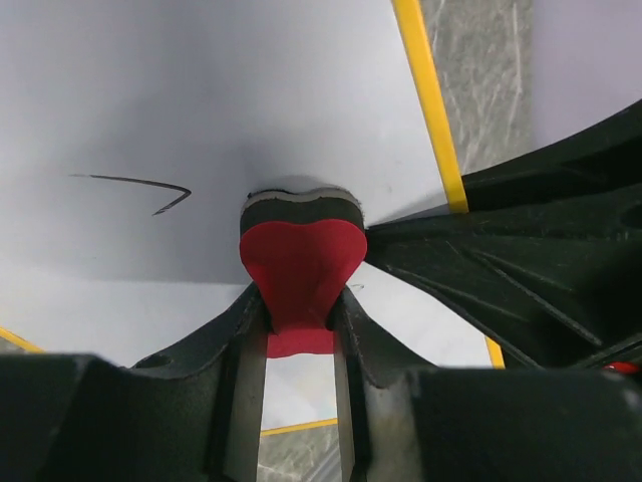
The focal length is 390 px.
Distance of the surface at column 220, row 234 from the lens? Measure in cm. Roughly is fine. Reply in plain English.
Approximately 14 cm.
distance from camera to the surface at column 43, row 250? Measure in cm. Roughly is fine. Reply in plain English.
14 cm, roughly.
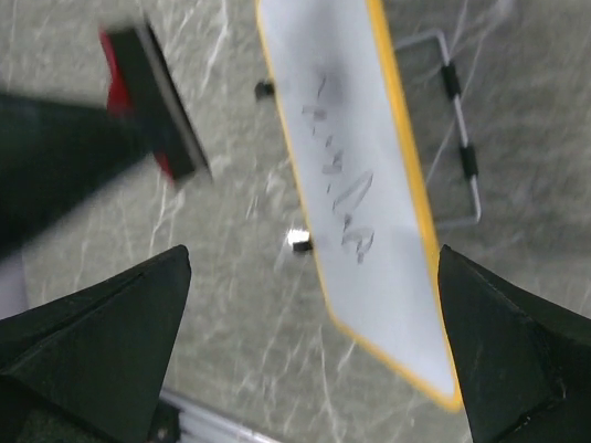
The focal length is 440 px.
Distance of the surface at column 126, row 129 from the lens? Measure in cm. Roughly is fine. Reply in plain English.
Approximately 17 cm.
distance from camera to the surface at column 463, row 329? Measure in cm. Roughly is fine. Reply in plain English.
12 cm, roughly.
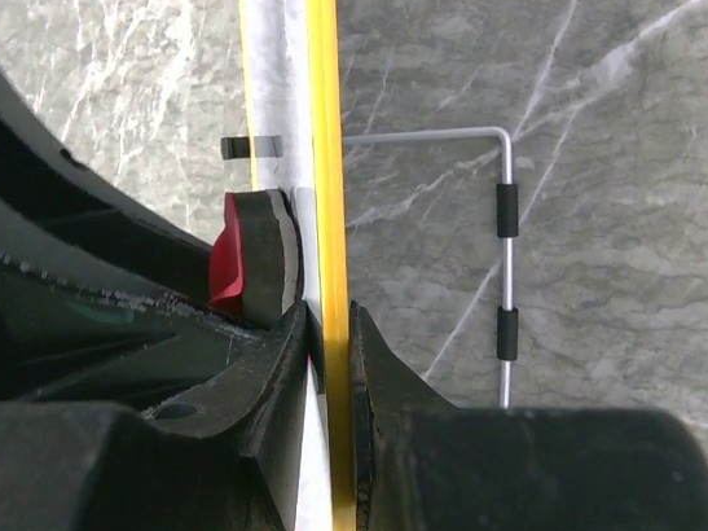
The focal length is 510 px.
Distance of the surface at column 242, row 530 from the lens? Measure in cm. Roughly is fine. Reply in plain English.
Approximately 7 cm.
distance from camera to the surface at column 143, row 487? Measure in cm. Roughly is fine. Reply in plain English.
4 cm, roughly.
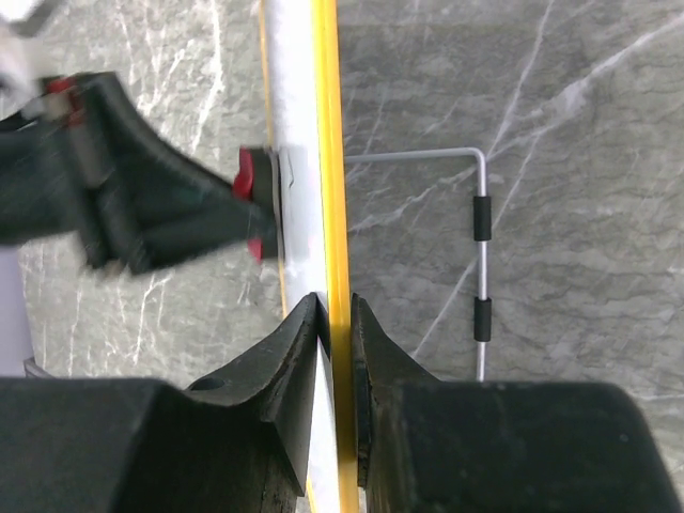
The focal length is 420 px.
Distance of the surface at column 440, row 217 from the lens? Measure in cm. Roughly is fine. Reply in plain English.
Approximately 27 cm.
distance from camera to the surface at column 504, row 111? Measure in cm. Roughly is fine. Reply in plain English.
23 cm, roughly.
